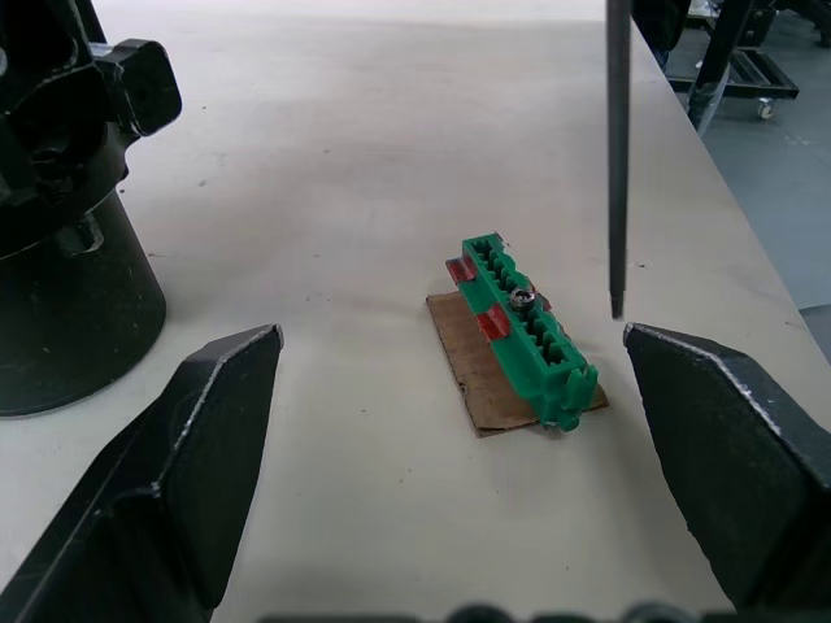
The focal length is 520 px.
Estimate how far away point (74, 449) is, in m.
0.095
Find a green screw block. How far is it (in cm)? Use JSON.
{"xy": [547, 370], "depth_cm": 9.0}
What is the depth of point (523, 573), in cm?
7.9
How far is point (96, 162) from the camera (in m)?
0.084
